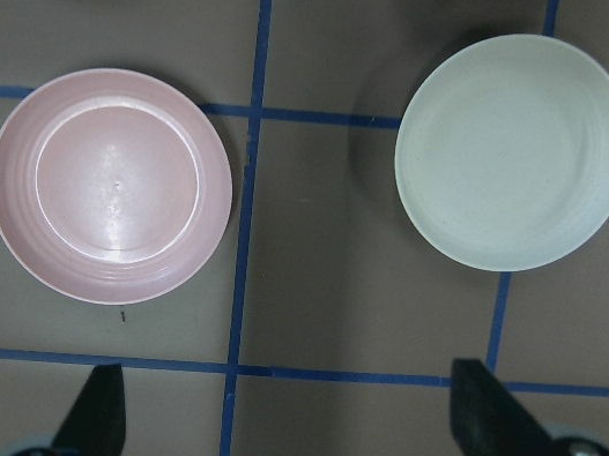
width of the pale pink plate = 8.0 in
